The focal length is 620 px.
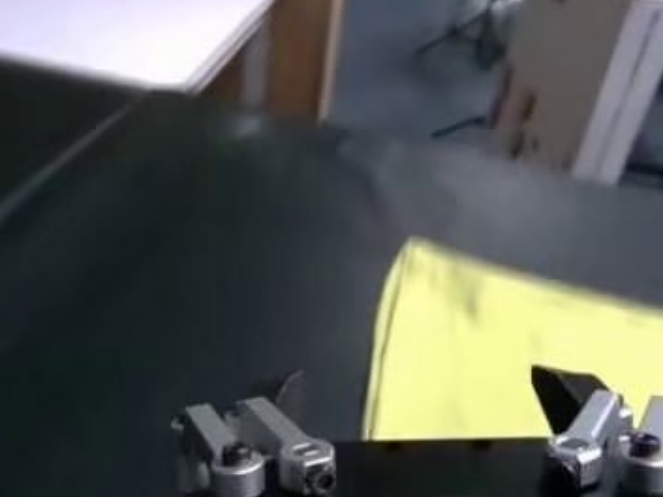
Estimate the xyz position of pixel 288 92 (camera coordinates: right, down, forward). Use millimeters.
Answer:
(-80, -300, 1195)

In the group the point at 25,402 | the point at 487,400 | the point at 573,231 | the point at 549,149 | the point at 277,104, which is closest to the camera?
the point at 25,402

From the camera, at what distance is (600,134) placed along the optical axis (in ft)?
3.99

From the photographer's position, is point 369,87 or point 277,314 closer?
point 277,314

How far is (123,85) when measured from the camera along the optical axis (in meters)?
0.63

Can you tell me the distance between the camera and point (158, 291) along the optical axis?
1.328 feet

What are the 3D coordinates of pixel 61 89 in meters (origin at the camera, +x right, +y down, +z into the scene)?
(-0.255, -0.152, 0.610)

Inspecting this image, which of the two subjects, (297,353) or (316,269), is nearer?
(297,353)

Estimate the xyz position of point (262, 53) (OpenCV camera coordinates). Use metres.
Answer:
(-0.128, -0.368, 1.174)

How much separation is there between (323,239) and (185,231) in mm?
101

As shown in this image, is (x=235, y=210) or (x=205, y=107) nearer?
(x=235, y=210)

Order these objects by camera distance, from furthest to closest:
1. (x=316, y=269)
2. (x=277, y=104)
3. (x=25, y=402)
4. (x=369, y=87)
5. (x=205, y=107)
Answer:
(x=369, y=87), (x=277, y=104), (x=205, y=107), (x=316, y=269), (x=25, y=402)

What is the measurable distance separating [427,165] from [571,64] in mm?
922

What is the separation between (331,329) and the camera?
1.308 ft

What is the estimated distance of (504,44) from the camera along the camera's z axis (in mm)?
3556

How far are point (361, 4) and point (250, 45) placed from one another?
320.8cm

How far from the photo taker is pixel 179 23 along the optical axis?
0.84 meters

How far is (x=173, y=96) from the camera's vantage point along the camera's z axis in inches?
24.74

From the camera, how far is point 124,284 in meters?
0.41

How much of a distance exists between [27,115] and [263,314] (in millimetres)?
315

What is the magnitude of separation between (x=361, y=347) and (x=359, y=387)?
0.105 feet

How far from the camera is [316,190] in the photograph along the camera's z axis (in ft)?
1.74

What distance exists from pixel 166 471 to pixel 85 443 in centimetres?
4.2
